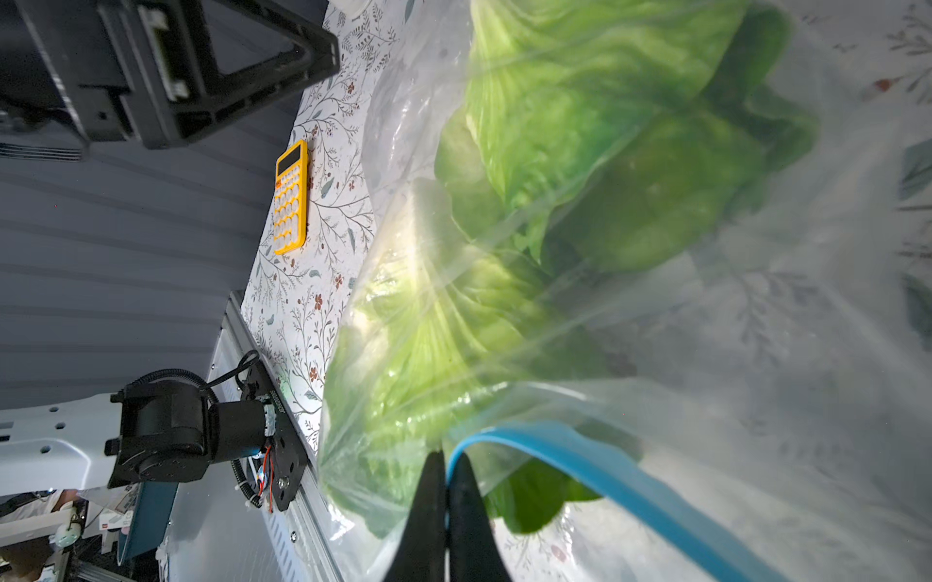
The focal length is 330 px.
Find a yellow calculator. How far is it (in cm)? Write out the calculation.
Location: (289, 202)
Endpoints: (288, 251), (291, 146)
Size in pixels = sqrt((291 - 288)^2 + (251 - 146)^2) = 105 px
True size ≈ 14.3 cm
Depth = focal length * true size / size in pixels = 330 * 14.3 / 105 = 44.9 cm
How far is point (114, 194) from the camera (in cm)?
47.3
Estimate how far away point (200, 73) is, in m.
0.120
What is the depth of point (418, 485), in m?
0.080
